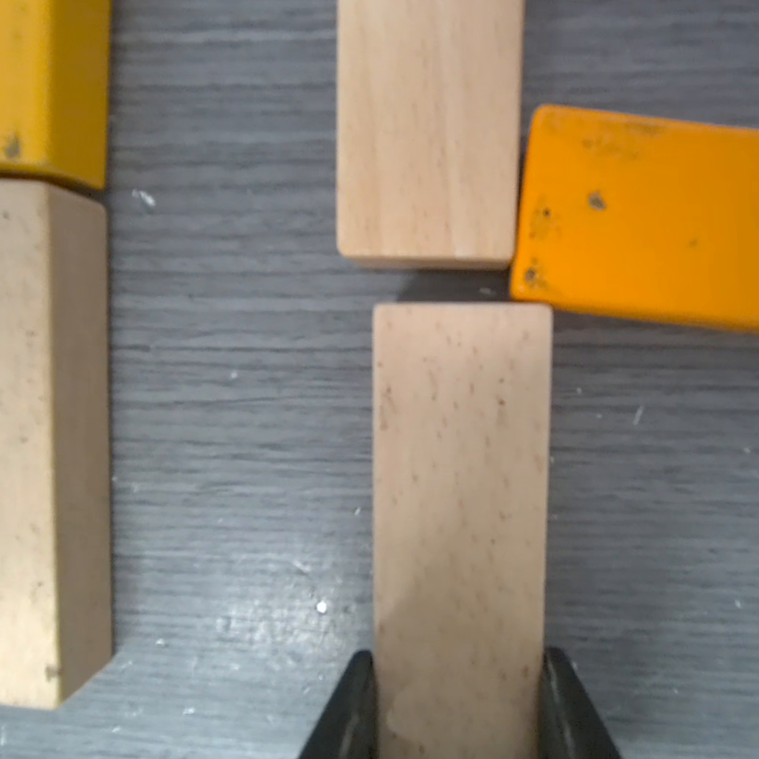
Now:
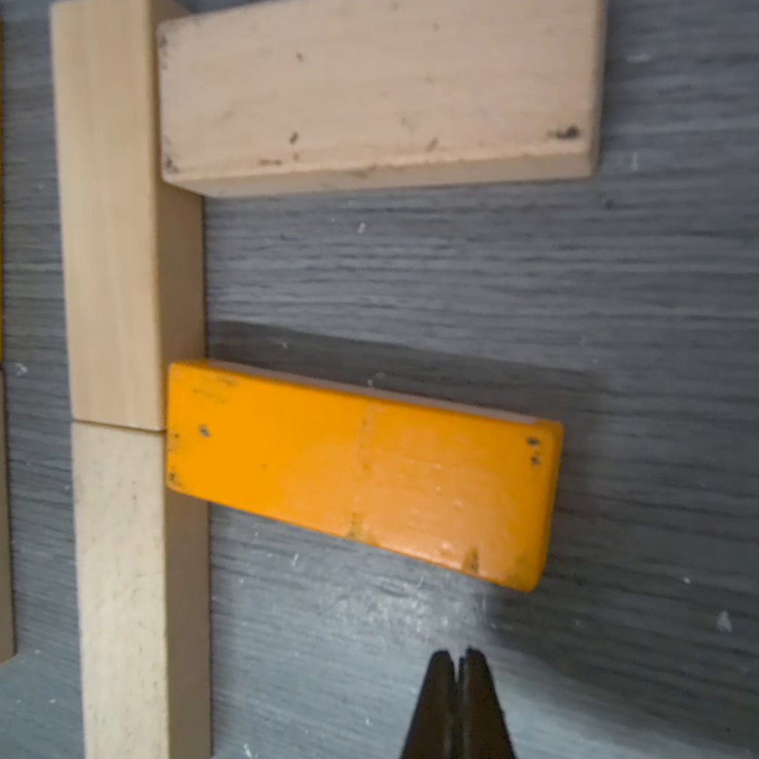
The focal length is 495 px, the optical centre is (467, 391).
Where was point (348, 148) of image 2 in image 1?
out of view
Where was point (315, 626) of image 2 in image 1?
[663, 496]
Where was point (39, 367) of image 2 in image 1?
[182, 195]
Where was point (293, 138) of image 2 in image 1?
out of view
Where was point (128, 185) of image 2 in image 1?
out of view
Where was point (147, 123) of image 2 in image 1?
out of view
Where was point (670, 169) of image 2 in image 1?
out of view
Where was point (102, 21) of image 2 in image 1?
out of view
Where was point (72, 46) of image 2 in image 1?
out of view
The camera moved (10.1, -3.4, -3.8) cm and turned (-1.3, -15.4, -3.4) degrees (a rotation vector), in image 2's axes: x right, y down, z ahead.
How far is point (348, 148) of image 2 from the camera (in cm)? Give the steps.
Same point in image 1: out of view, so can't triangulate
Depth by eye ≈ 9.1 cm
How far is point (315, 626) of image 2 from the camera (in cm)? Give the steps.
Same point in image 1: (663, 496)
Lens distortion: small, but non-square pixels can throw off triangulation
Depth by eye ≈ 12.3 cm
